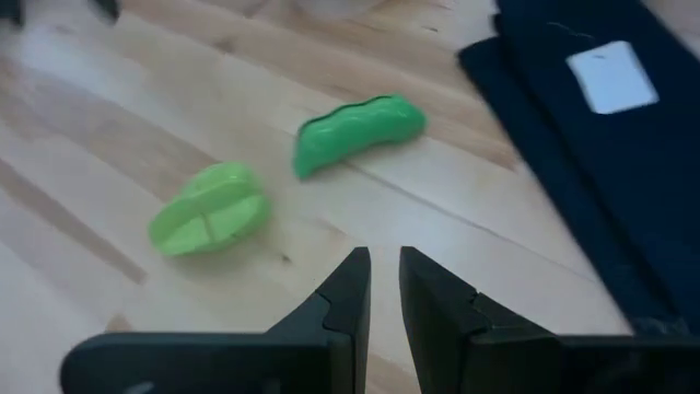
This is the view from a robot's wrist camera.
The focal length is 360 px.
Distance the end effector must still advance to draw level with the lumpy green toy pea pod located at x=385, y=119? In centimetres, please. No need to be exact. 14
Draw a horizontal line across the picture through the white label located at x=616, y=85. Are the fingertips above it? No.
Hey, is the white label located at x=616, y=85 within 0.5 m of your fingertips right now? Yes.
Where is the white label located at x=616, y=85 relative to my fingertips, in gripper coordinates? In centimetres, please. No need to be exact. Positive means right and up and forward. (16, 4, 15)
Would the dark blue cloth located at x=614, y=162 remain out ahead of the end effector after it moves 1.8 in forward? Yes.
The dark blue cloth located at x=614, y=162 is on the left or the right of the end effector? right
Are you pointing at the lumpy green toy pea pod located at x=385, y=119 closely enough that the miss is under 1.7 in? Yes.
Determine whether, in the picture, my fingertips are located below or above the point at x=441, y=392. Above.
